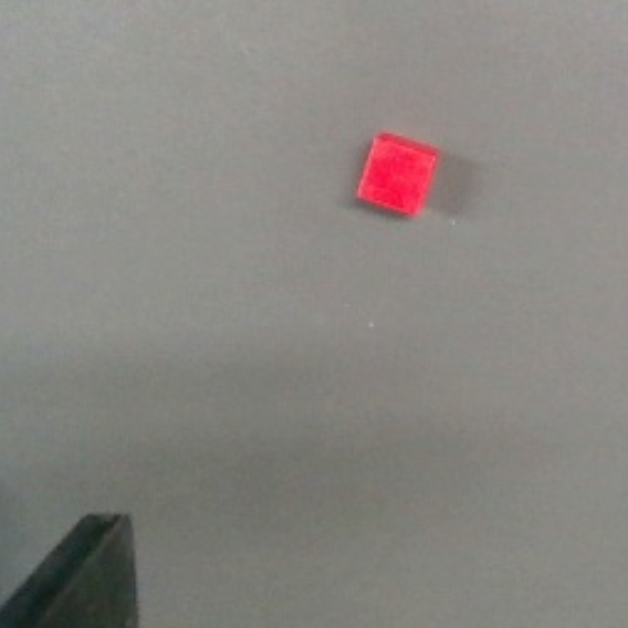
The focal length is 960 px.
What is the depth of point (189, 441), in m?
0.599
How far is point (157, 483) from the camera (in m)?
0.604
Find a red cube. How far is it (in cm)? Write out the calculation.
Location: (399, 169)
Opposite edges: (388, 209), (408, 138)
Size in the image = sqrt((408 - 388)**2 + (209 - 138)**2) = 74 px
Actual size ~ 4.3 cm
Distance = focal length * actual size / size in the image = 960 * 4.3 / 74 = 55.8 cm
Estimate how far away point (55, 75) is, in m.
0.566
